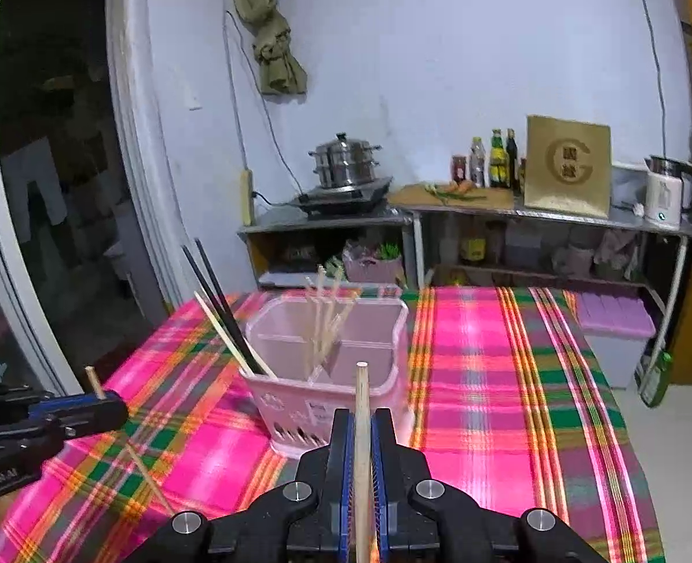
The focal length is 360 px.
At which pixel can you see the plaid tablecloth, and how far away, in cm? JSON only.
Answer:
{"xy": [506, 406], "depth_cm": 35.7}

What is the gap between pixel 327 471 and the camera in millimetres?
80

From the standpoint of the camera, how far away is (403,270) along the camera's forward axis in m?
1.33

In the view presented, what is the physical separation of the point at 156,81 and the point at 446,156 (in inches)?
48.40

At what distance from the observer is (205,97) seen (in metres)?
1.22

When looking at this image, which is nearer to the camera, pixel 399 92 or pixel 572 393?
pixel 572 393

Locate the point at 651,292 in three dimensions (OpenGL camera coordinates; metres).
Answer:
(1.255, 0.009, -1.073)

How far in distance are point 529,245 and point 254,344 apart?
1364mm

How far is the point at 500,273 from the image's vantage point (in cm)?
150.3

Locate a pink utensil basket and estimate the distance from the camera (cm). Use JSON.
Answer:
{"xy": [379, 395], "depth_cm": 26.7}

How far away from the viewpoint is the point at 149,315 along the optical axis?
1995 millimetres

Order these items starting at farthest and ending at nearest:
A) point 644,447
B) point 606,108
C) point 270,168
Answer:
point 270,168 → point 606,108 → point 644,447

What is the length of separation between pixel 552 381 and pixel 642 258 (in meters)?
1.34

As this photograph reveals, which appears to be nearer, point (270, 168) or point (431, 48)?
point (431, 48)

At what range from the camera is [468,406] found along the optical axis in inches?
14.57

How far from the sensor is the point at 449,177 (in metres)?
1.52

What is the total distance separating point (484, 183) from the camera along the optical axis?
1436mm

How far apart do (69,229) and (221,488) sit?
2.94m

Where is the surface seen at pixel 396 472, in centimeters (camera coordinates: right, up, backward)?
(1.3, -4.7, -7.9)
